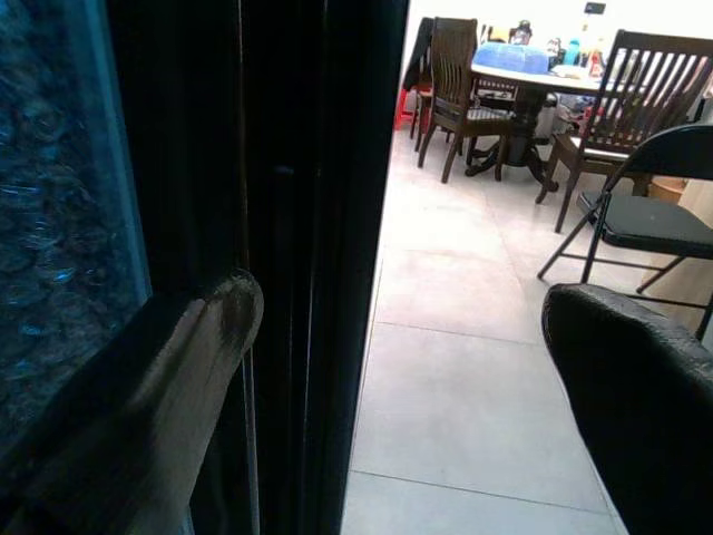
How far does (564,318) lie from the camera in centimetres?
9.5

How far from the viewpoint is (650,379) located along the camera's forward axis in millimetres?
70

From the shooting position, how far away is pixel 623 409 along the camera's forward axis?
0.076 metres

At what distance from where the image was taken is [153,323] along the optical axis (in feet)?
0.223

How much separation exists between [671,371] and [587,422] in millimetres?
27

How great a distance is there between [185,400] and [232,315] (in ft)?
0.072

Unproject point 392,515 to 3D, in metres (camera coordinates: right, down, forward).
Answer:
(0.075, 0.495, 0.881)

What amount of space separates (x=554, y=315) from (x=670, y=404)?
0.035 meters

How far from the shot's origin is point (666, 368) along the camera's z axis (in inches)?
2.61

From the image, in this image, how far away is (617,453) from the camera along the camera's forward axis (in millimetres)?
78

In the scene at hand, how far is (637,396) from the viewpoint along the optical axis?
2.85 inches

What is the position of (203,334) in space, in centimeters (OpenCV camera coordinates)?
(-2.4, 1.1, 7.2)

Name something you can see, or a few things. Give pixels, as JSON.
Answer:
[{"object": "dining table", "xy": [534, 78]}]

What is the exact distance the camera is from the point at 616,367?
0.077 metres

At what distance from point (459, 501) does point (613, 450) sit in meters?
0.955
